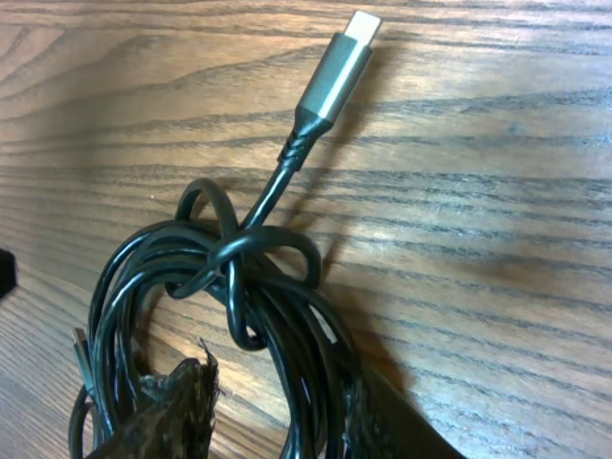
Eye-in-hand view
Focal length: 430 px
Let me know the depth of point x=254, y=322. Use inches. Its depth is about 5.4 inches.
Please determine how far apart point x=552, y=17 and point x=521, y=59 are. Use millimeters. Straight line: 11 millimeters.
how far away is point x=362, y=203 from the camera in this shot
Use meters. Roughly 0.136 meters from the viewpoint.
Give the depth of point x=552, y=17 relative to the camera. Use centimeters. Roughly 11.0 centimeters.
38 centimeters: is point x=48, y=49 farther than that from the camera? no
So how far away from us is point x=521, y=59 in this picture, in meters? 0.114 meters from the camera.
